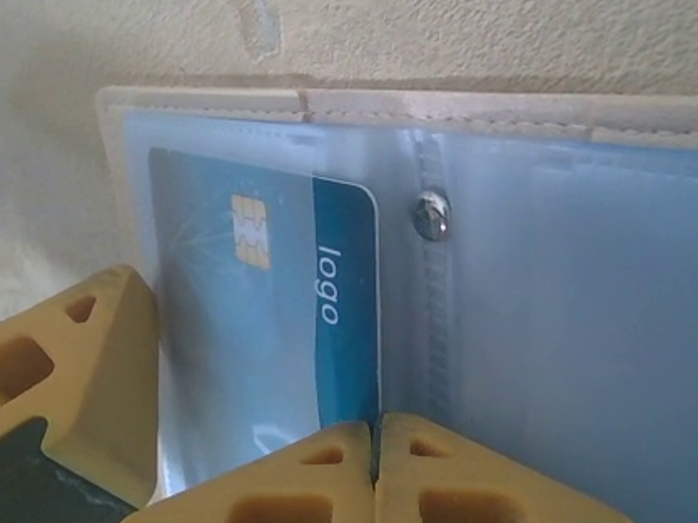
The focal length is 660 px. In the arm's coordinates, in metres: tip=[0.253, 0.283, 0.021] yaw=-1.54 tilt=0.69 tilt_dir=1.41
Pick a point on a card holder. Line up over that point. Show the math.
Card holder: pixel (673, 326)
Going straight down, the gripper lands at: (416, 420)
Error right in the image ≈ 0.034 m
Error up in the image ≈ 0.028 m
Image right, in the arm's axes = (cos(yaw), sin(yaw)) = (cos(-1.54), sin(-1.54)) = (0.031, -1.000)
Image up, in the arm's axes = (-sin(yaw), cos(yaw)) = (1.000, 0.031)
Move = error right · image right + error up · image up = 0.034 · (0.031, -1.000) + 0.028 · (1.000, 0.031) = (0.029, -0.033) m
Target = tip + move = (0.253, 0.283) + (0.029, -0.033) = (0.282, 0.250) m
Distance to move = √(0.029² + (-0.033)²) = 0.044 m
Already lined up (within 0.02 m)? 0.044 ≥ 0.02, so no
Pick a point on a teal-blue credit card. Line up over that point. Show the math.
Teal-blue credit card: pixel (269, 259)
Going straight down, the gripper lands at: (416, 420)
Error right in the image ≈ -0.028 m
Error up in the image ≈ 0.020 m
Image right, in the arm's axes = (cos(yaw), sin(yaw)) = (cos(-1.54), sin(-1.54)) = (0.031, -1.000)
Image up, in the arm's axes = (-sin(yaw), cos(yaw)) = (1.000, 0.031)
Move = error right · image right + error up · image up = -0.028 · (0.031, -1.000) + 0.020 · (1.000, 0.031) = (0.019, 0.029) m
Target = tip + move = (0.253, 0.283) + (0.019, 0.029) = (0.272, 0.312) m
Distance to move = √(0.019² + 0.029²) = 0.035 m
Already lined up (within 0.02 m)? 0.035 ≥ 0.02, so no
